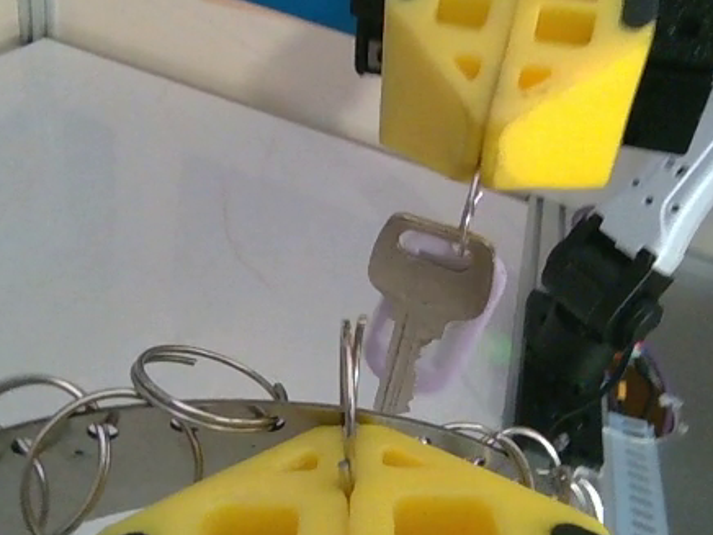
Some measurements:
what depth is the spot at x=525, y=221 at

77.5 centimetres.

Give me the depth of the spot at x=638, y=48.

11.4 centimetres.

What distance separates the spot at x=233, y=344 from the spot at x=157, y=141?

32.0 centimetres.

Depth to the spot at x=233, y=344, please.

52.4 centimetres.

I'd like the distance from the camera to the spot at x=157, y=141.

73.1 centimetres.

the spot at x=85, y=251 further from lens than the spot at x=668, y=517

Yes.

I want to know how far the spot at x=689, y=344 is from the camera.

66.1 centimetres.

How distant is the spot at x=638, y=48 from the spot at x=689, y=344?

62.8 centimetres.

